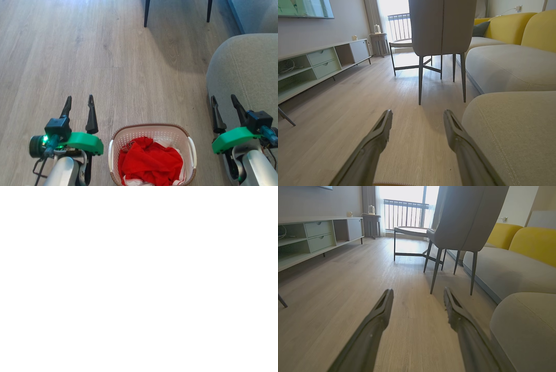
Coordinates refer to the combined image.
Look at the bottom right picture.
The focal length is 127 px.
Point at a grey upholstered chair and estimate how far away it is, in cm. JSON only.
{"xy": [464, 217], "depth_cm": 87.2}
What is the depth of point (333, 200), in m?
2.17
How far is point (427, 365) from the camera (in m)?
0.58
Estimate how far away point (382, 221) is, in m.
3.67
